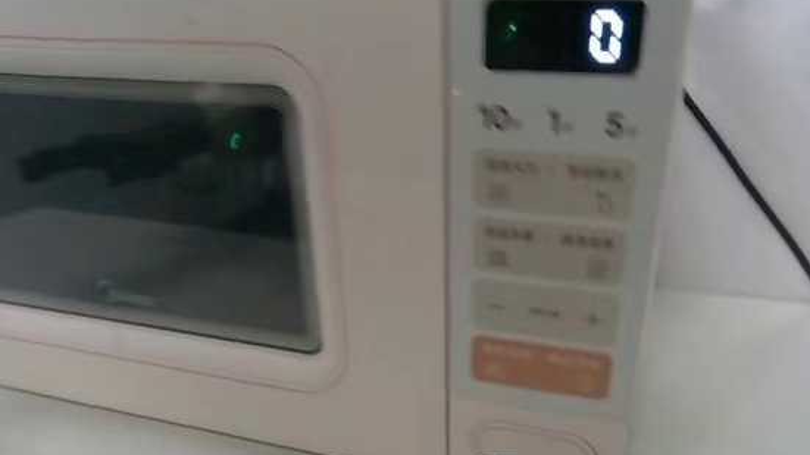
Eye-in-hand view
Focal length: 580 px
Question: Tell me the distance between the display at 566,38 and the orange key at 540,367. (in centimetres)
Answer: roughly 13cm

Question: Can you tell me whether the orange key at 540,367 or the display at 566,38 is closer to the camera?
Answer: the display

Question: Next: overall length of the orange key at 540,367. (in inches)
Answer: roughly 2in

